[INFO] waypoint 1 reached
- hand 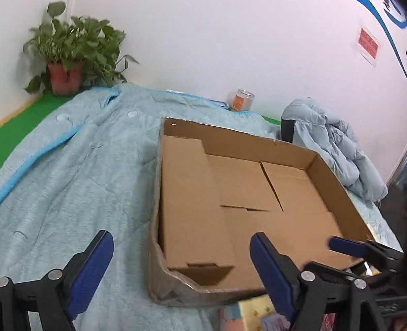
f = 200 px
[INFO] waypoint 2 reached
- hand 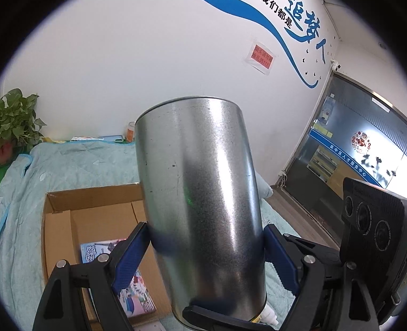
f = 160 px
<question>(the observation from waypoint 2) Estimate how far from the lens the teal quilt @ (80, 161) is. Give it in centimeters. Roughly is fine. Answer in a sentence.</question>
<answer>The camera sees the teal quilt @ (80, 161) at a depth of 53 cm.</answer>
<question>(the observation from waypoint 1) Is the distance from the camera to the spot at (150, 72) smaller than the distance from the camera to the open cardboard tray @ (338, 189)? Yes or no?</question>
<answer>No.</answer>
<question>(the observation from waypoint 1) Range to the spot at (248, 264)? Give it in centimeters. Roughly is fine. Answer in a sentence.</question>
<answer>Relative to the camera, the spot at (248, 264) sits at a depth of 27 cm.</answer>
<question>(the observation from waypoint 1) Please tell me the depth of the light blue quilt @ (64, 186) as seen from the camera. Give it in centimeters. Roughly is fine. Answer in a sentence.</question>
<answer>The image puts the light blue quilt @ (64, 186) at a depth of 27 cm.</answer>
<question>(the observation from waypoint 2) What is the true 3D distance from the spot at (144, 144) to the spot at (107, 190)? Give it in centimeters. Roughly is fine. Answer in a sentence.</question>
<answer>A string stretched from the spot at (144, 144) to the spot at (107, 190) would measure 38 cm.</answer>
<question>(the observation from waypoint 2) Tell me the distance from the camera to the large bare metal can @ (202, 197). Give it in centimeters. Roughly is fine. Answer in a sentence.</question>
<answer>The distance from the camera to the large bare metal can @ (202, 197) is 8 cm.</answer>
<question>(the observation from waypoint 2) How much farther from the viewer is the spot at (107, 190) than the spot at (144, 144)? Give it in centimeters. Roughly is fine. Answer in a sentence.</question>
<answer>Taking the spot at (144, 144) as the reference, the spot at (107, 190) is farther away by 29 cm.</answer>
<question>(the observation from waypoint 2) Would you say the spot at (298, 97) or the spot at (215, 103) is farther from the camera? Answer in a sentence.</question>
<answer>Seen from the camera, of the spot at (298, 97) and the spot at (215, 103) the further one is the spot at (298, 97).</answer>
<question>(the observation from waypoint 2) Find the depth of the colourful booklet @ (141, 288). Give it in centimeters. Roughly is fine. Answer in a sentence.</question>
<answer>The camera depth at the colourful booklet @ (141, 288) is 24 cm.</answer>
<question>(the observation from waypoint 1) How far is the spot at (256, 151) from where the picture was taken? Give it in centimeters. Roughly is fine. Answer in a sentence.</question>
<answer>The estimated depth of the spot at (256, 151) from the camera is 50 cm.</answer>
